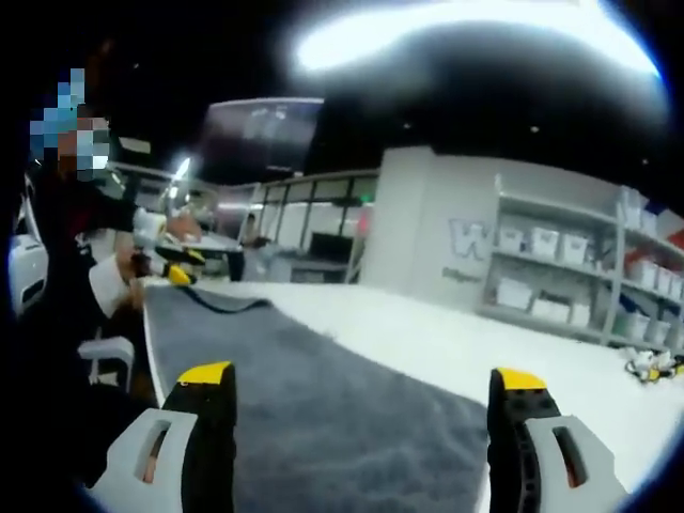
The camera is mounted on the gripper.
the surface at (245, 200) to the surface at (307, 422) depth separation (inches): 22.3
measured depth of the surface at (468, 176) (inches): 104.2
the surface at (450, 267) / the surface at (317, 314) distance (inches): 97.1
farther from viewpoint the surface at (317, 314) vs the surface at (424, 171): surface at (424, 171)
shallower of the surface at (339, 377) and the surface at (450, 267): surface at (339, 377)
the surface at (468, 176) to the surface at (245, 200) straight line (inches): 113.4
